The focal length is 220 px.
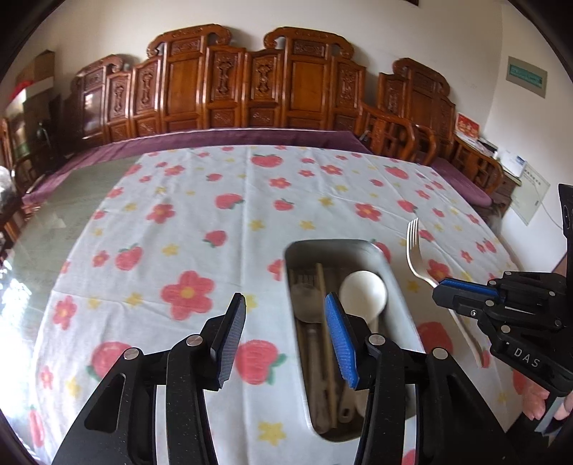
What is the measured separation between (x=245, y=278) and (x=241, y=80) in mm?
1171

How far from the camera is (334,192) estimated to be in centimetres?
44.0

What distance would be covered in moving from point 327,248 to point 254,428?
21.6cm

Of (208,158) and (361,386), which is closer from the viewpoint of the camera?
(361,386)

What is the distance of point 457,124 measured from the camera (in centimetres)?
112.2

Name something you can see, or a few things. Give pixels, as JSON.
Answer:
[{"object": "green wall sign", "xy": [526, 76]}]

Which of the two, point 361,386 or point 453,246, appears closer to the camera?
point 361,386

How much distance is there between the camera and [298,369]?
0.497 feet

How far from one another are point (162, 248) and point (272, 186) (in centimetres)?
24.1

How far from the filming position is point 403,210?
0.426 metres

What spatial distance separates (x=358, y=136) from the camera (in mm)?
1133

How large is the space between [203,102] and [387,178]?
41.40 inches

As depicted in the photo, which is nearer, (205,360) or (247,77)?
(205,360)

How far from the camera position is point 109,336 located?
184 millimetres

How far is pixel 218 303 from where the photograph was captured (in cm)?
24.3

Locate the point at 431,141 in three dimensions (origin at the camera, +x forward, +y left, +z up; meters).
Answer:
(0.708, -0.614, 0.434)

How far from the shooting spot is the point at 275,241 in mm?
323

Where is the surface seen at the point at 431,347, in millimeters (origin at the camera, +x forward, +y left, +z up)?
(214, -187, -134)
